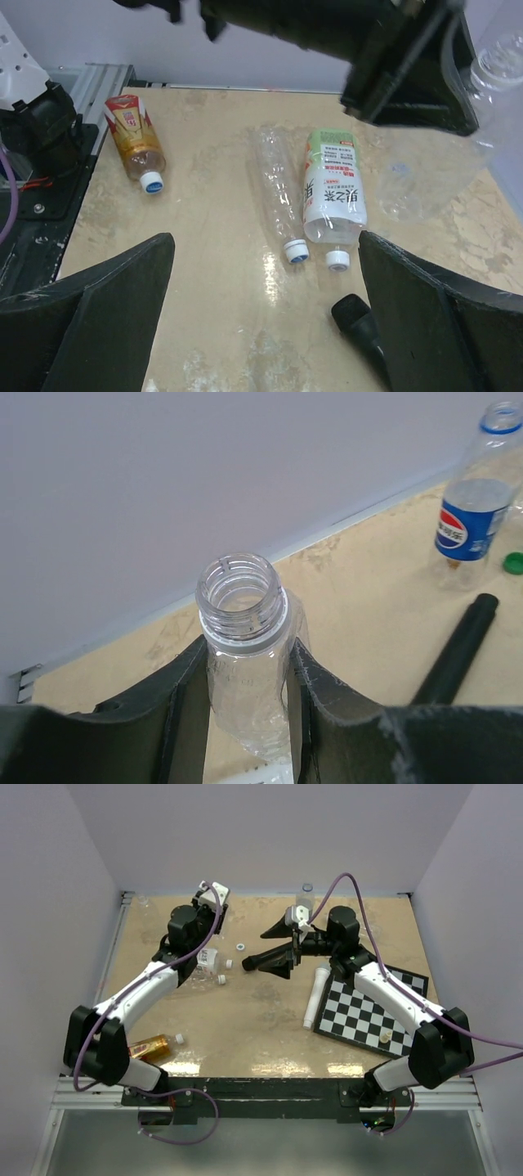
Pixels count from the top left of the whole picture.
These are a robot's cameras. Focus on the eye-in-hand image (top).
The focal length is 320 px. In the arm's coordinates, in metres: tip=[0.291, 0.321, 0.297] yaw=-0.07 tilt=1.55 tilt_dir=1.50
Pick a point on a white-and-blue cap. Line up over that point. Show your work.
White-and-blue cap: at (293, 251)
Going straight down, the gripper lands at: (244, 367)
Offset right in the picture ≈ 0.057 m
Offset up in the picture ≈ 0.135 m
Picture right, in the arm's axes = (cos(yaw), sin(yaw)) = (cos(-0.07), sin(-0.07)) = (0.998, -0.070)
Picture up, in the arm's axes = (-sin(yaw), cos(yaw)) = (0.070, 0.998)
Move = offset right × picture right + offset up × picture up = 0.057 × (0.998, -0.070) + 0.135 × (0.070, 0.998) = (0.066, 0.131) m
Target = tip + move = (0.291, 0.321) + (0.066, 0.131) = (0.357, 0.452) m
Length of the move = √(0.066² + 0.131²) = 0.147 m
Lined up before the move (within 0.02 m)? 0.147 ≥ 0.02, so no
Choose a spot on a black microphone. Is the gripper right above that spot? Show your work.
Black microphone: at (359, 323)
Going straight down, the gripper lands at: (244, 367)
Offset right in the picture ≈ 0.127 m
Offset up in the picture ≈ 0.039 m
Picture right, in the arm's axes = (cos(yaw), sin(yaw)) = (cos(-0.07), sin(-0.07)) = (0.998, -0.070)
Picture up, in the arm's axes = (-sin(yaw), cos(yaw)) = (0.070, 0.998)
Move = offset right × picture right + offset up × picture up = 0.127 × (0.998, -0.070) + 0.039 × (0.070, 0.998) = (0.129, 0.030) m
Target = tip + move = (0.291, 0.321) + (0.129, 0.030) = (0.420, 0.351) m
Length of the move = √(0.129² + 0.030²) = 0.132 m
Lined up (within 0.02 m)? 0.132 ≥ 0.02, so no
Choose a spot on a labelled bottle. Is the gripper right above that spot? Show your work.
Labelled bottle: at (330, 192)
Going straight down, the gripper lands at: (244, 367)
Offset right in the picture ≈ 0.104 m
Offset up in the picture ≈ 0.201 m
Picture right, in the arm's axes = (cos(yaw), sin(yaw)) = (cos(-0.07), sin(-0.07)) = (0.998, -0.070)
Picture up, in the arm's axes = (-sin(yaw), cos(yaw)) = (0.070, 0.998)
Move = offset right × picture right + offset up × picture up = 0.104 × (0.998, -0.070) + 0.201 × (0.070, 0.998) = (0.118, 0.193) m
Target = tip + move = (0.291, 0.321) + (0.118, 0.193) = (0.409, 0.514) m
Length of the move = √(0.118² + 0.193²) = 0.226 m
Lined up (within 0.02 m)? 0.226 ≥ 0.02, so no
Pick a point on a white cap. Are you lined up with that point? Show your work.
White cap: at (337, 260)
Going straight down, the gripper lands at: (244, 367)
Offset right in the picture ≈ 0.107 m
Offset up in the picture ≈ 0.113 m
Picture right, in the arm's axes = (cos(yaw), sin(yaw)) = (cos(-0.07), sin(-0.07)) = (0.998, -0.070)
Picture up, in the arm's axes = (-sin(yaw), cos(yaw)) = (0.070, 0.998)
Move = offset right × picture right + offset up × picture up = 0.107 × (0.998, -0.070) + 0.113 × (0.070, 0.998) = (0.115, 0.105) m
Target = tip + move = (0.291, 0.321) + (0.115, 0.105) = (0.406, 0.426) m
Length of the move = √(0.115² + 0.105²) = 0.156 m
Lined up (within 0.02 m)? 0.156 ≥ 0.02, so no
